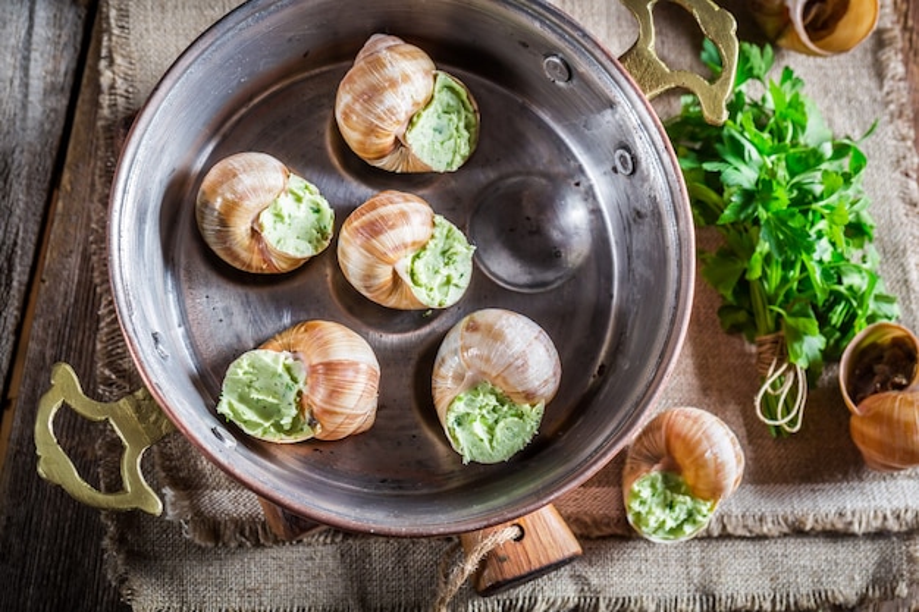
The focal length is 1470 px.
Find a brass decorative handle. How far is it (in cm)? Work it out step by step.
Location: (124, 421)
Edge pixels: (47, 391), (162, 502)
Apparent span = √((162 - 47)² + (502 - 391)²) = 160 px
Actual span ≈ 4.3 cm
Depth = focal length · actual span / apparent span = 1470 · 4.3 / 160 = 39.5 cm
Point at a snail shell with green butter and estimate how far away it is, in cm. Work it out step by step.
Location: (405, 110)
Edge pixels: (350, 69), (469, 157)
Apparent span = √((469 - 350)² + (157 - 69)²) = 148 px
Actual span ≈ 4.3 cm
Depth = focal length · actual span / apparent span = 1470 · 4.3 / 148 = 42.7 cm
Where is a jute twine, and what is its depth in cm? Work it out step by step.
Location: (780, 383)
Edge pixels: (769, 335), (790, 432)
Apparent span = √((790 - 769)² + (432 - 335)²) = 99 px
Actual span ≈ 3.0 cm
Depth = focal length · actual span / apparent span = 1470 · 3.0 / 99 = 44.5 cm
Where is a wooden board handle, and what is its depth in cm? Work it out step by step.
Location: (523, 551)
Edge pixels: (473, 574), (570, 532)
Apparent span = √((570 - 473)² + (574 - 532)²) = 106 px
Actual span ≈ 3.0 cm
Depth = focal length · actual span / apparent span = 1470 · 3.0 / 106 = 41.6 cm
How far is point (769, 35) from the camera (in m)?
0.472
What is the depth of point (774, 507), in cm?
44.9
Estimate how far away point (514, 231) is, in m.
0.446
